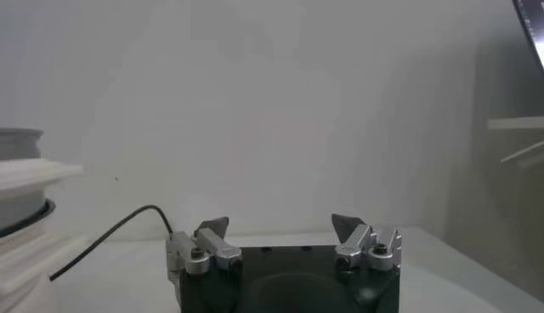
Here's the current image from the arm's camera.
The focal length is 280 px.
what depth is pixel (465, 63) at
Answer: 59.2 cm
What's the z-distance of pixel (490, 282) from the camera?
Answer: 38.2 cm
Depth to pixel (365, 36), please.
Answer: 56.6 cm
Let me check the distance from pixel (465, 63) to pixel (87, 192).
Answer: 82.4 cm
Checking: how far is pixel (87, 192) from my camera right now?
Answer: 55.7 cm
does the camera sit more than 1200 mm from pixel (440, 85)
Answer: no
